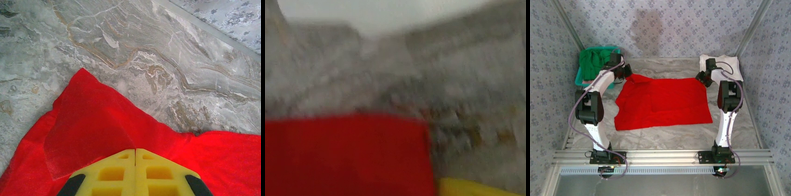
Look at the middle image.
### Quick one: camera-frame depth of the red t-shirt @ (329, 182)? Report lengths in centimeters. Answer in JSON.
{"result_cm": 9.6}

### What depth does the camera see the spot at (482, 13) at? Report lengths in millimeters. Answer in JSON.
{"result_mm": 88}

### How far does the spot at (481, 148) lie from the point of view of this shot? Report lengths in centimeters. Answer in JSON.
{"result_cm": 9.6}

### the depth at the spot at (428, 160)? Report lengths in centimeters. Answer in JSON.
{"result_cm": 9.5}

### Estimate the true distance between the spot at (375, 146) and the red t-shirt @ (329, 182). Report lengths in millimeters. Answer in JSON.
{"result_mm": 16}

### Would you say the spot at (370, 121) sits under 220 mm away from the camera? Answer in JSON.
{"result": true}

